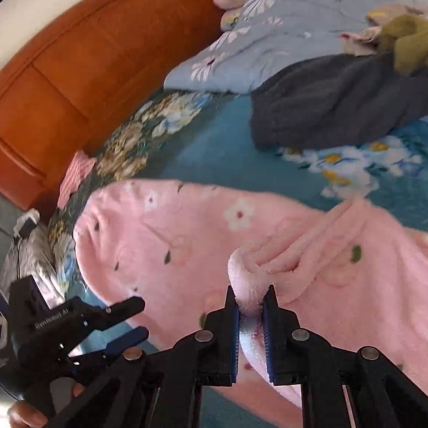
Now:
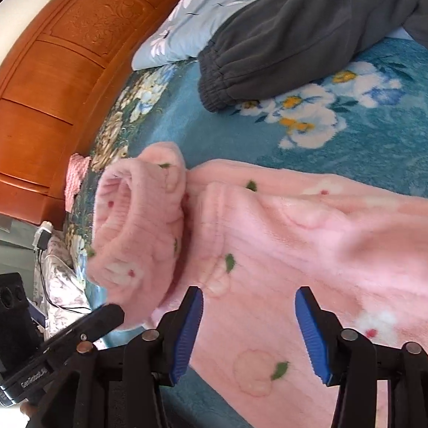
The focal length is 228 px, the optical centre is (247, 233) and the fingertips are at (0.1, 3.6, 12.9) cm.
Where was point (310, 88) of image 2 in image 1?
[350, 150]
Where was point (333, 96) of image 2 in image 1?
[369, 161]
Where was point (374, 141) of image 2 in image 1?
[399, 202]
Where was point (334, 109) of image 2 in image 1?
[369, 172]
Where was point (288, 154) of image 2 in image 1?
[329, 202]
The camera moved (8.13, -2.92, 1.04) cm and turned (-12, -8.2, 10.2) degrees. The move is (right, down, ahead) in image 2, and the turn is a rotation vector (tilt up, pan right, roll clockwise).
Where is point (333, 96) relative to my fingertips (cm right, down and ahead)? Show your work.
Match in image 1: (369, 161)
Lens distortion: too large to triangulate
Depth by eye: about 20.4 cm
Right of the camera: about 9.5 cm
Down from the camera: about -15.1 cm
From the fingertips = (right, down, depth) - fingertips = (9.5, -15.1, 20.4) - (0.1, 3.6, 12.9) = (9.4, -18.7, 7.5) cm
Between the fingers? no
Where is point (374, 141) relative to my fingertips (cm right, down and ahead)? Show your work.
Match in image 1: (399, 202)
Lens distortion: too large to triangulate
Depth by eye: about 17.3 cm
Right of the camera: about 11.7 cm
Down from the camera: about -8.4 cm
From the fingertips = (right, down, depth) - fingertips = (11.7, -8.4, 17.3) - (0.1, 3.6, 12.9) = (11.6, -12.0, 4.4) cm
Between the fingers? no
